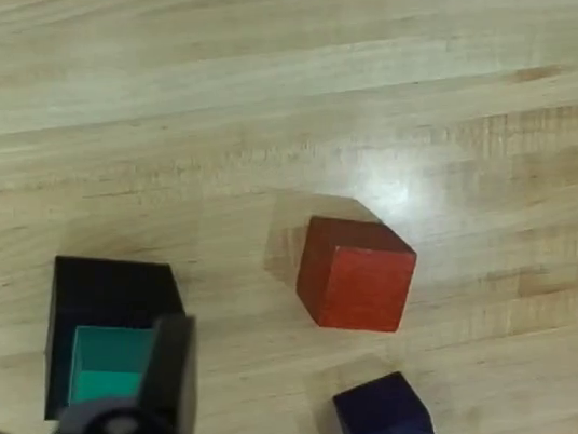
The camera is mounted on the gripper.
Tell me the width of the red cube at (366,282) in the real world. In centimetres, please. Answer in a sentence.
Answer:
The width of the red cube at (366,282) is 7.0 centimetres.
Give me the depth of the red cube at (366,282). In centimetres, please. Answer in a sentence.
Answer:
The range from the camera to the red cube at (366,282) is 44.0 centimetres.
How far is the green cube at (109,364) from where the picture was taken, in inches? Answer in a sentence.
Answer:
The distance between the lens and the green cube at (109,364) is 14.6 inches.
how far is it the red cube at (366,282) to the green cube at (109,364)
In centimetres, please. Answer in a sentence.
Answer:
The segment joining the red cube at (366,282) and the green cube at (109,364) has a length of 15.1 centimetres.
